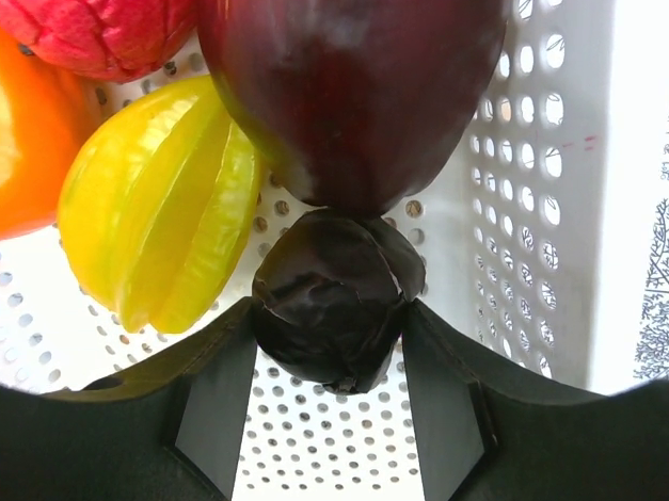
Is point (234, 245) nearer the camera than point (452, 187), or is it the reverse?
point (234, 245)
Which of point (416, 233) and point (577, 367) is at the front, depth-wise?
point (577, 367)
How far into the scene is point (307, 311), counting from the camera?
about 4.7 in
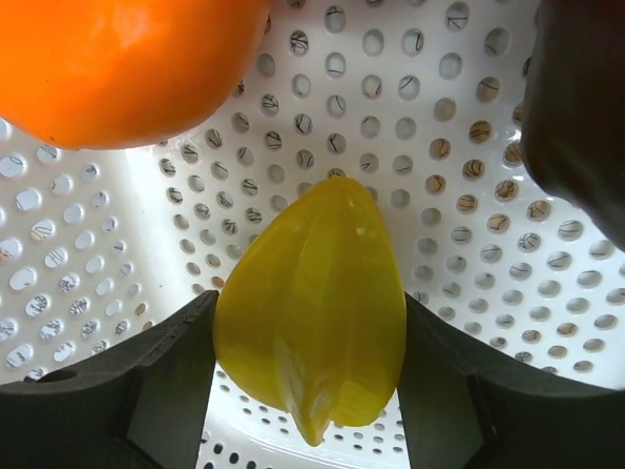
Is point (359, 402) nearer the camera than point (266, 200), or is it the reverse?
point (359, 402)
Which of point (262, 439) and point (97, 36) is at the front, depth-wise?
point (97, 36)
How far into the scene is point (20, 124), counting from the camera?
about 3.4 in
